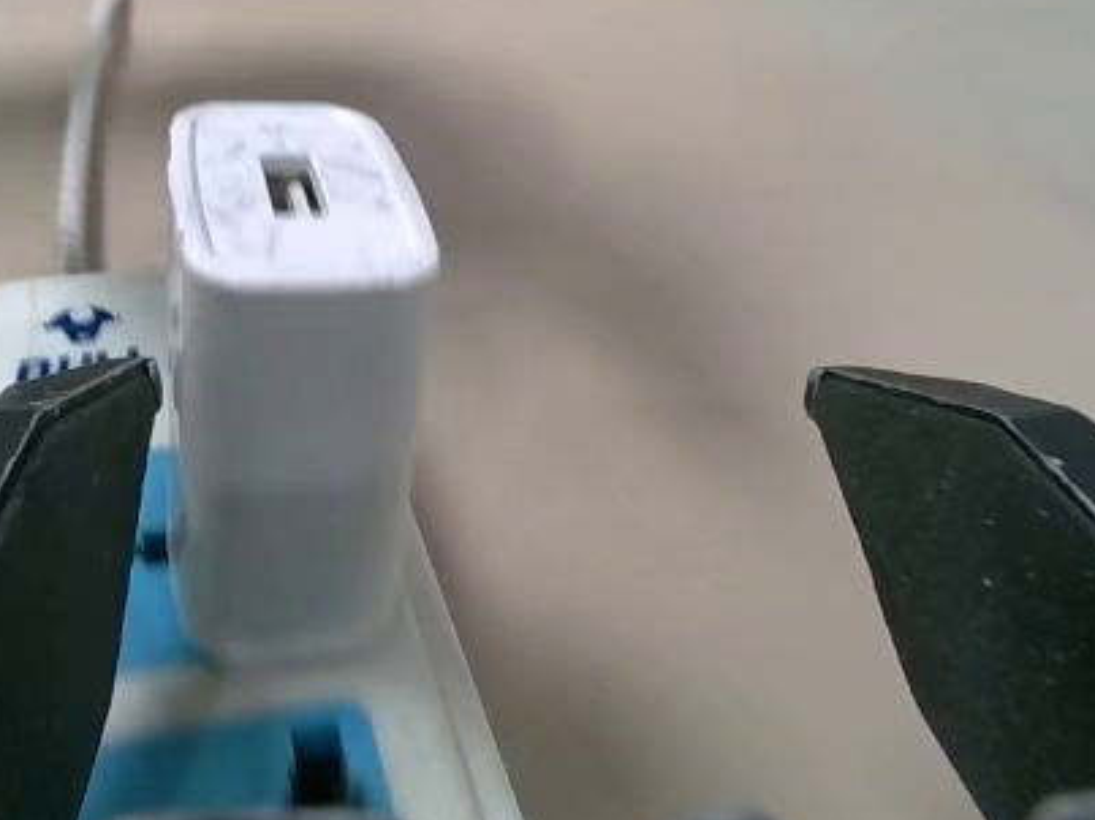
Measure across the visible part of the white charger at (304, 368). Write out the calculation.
True size ≈ 6.7 cm
Edge pixels: (301, 103), (308, 654)
Size in pixels = √((308 - 301)² + (654 - 103)²) = 551 px
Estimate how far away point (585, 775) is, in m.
0.137
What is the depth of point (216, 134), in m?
0.123
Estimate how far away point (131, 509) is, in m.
0.102
